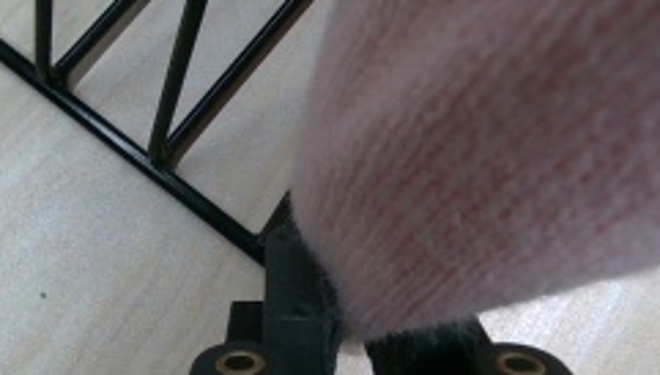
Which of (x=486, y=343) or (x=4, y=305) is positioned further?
(x=4, y=305)

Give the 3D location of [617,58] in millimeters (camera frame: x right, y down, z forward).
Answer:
(21, -9, 46)

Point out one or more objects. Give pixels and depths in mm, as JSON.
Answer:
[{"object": "cloth", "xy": [587, 110], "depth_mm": 49}]

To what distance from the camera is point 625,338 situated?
147mm

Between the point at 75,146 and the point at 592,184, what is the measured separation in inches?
4.71

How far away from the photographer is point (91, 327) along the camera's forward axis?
130 millimetres

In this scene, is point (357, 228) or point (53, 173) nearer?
point (357, 228)

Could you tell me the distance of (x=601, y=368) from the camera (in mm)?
144

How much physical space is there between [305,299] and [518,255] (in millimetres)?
34

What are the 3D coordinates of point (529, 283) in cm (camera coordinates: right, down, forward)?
(2.0, 1.0, 6.1)

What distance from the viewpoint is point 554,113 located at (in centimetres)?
5.1

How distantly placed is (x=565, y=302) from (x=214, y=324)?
0.278ft

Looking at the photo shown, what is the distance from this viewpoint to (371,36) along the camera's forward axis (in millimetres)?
68

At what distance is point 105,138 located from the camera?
137 millimetres

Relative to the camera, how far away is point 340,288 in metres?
0.085

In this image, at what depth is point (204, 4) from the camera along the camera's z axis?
0.142 meters

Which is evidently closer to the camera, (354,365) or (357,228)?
(357,228)

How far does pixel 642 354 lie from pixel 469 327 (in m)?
0.088
